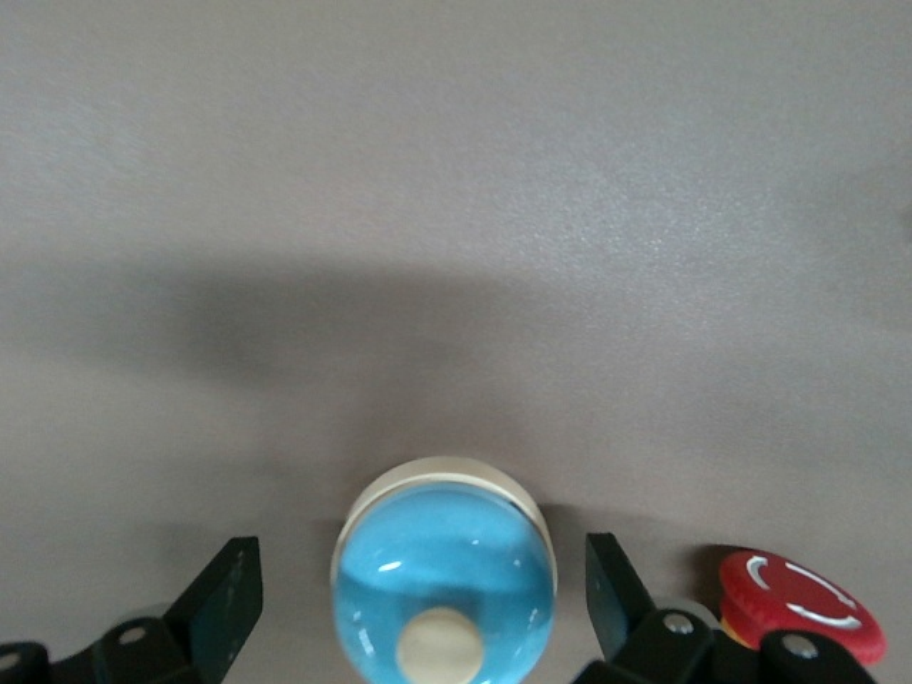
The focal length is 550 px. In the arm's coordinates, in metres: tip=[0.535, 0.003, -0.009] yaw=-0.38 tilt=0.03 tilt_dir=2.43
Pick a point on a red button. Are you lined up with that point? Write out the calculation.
Red button: at (791, 610)
Going straight down, the gripper lands at: (423, 544)
Offset right in the image ≈ 0.093 m
Offset up in the image ≈ -0.003 m
Image right, in the arm's axes = (cos(yaw), sin(yaw)) = (cos(-0.38), sin(-0.38)) = (0.929, -0.371)
Image up, in the arm's axes = (-sin(yaw), cos(yaw)) = (0.371, 0.929)
Move = offset right · image right + offset up · image up = 0.093 · (0.929, -0.371) + (-0.003) · (0.371, 0.929) = (0.085, -0.037) m
Target = tip + move = (0.535, 0.003) + (0.085, -0.037) = (0.620, -0.034) m
Length of the move = √(0.085² + (-0.037)²) = 0.093 m
Lined up (within 0.02 m)? 0.093 ≥ 0.02, so no
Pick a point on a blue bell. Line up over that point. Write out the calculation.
Blue bell: at (442, 587)
Going straight down, the gripper lands at: (423, 544)
Offset right in the image ≈ 0.008 m
Offset up in the image ≈ 0.007 m (as if seen from straight overhead; perspective puts the point's pixel below the landing spot)
Image right, in the arm's axes = (cos(yaw), sin(yaw)) = (cos(-0.38), sin(-0.38)) = (0.929, -0.371)
Image up, in the arm's axes = (-sin(yaw), cos(yaw)) = (0.371, 0.929)
Move = offset right · image right + offset up · image up = 0.008 · (0.929, -0.371) + 0.007 · (0.371, 0.929) = (0.010, 0.004) m
Target = tip + move = (0.535, 0.003) + (0.010, 0.004) = (0.545, 0.007) m
Length of the move = √(0.010² + 0.004²) = 0.011 m
Lined up already (within 0.02 m)? 0.011 < 0.02, so yes
